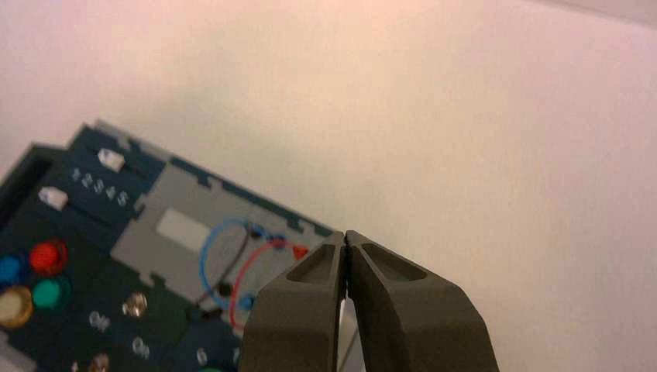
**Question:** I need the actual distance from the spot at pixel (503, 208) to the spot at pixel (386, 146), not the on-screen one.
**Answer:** 12.0 centimetres

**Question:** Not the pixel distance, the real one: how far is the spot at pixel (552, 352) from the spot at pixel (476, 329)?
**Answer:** 25.8 centimetres

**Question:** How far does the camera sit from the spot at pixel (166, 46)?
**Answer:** 37.6 centimetres

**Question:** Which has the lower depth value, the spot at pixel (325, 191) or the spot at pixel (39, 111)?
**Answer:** the spot at pixel (325, 191)

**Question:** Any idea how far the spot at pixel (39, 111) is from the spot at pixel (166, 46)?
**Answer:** 15.6 centimetres

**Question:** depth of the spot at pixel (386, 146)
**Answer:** 32.0 centimetres

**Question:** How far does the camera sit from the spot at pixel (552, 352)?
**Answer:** 25.7 centimetres

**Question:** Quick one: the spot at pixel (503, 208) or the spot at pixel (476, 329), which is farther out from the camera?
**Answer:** the spot at pixel (503, 208)

